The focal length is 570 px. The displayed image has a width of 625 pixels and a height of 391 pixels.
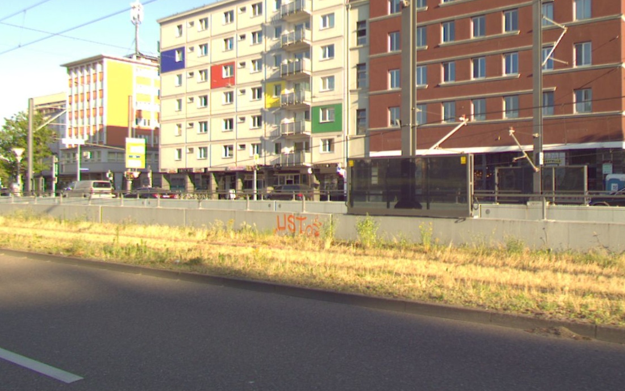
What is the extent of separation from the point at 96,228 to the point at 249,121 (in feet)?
135

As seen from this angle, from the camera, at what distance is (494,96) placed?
40502 mm

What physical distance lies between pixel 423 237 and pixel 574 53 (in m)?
32.4

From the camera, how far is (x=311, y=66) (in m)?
53.1

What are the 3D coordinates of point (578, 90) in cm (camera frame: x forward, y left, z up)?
(3661, -1813, 698)

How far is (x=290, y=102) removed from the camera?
53.8 meters

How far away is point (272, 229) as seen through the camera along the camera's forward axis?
14.3 m

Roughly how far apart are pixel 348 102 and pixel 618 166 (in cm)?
2361

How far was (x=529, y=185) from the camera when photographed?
17960 millimetres

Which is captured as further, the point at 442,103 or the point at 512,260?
the point at 442,103

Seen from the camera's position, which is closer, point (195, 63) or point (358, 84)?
point (358, 84)

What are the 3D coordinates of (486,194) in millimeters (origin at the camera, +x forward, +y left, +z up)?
(10614, -3359, 22)

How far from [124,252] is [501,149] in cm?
3410

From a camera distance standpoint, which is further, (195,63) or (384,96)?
(195,63)

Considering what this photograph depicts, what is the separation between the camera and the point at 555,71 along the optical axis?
37.4 meters

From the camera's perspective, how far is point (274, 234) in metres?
13.8

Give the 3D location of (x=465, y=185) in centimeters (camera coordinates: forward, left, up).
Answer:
(1076, -299, 18)

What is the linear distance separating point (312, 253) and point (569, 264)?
479 centimetres

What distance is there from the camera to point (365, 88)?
161 ft

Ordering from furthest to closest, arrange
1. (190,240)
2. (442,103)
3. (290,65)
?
1. (290,65)
2. (442,103)
3. (190,240)

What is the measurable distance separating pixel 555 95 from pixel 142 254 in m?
34.3

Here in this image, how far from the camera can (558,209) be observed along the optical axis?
17140 millimetres

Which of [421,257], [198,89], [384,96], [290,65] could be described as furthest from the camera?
[198,89]
